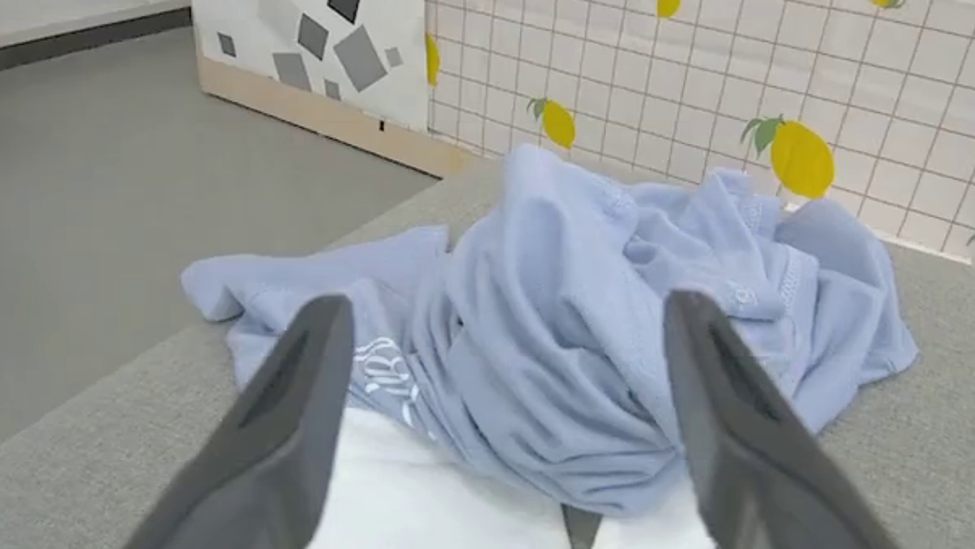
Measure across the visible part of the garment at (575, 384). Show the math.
True size ≈ 11.6 cm
Opposite edges: (504, 184), (621, 513)
Size in the image = √((621 − 504)² + (513 − 184)²) = 349 px
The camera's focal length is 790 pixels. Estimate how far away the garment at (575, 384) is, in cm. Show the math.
Distance = focal length × true size / size in the image = 790 × 11.6 / 349 = 26.3 cm
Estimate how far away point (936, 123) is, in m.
0.871
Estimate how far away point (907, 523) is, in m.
0.270
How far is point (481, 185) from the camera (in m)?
0.529
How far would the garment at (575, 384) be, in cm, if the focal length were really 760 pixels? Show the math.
Distance = focal length × true size / size in the image = 760 × 11.6 / 349 = 25.3 cm
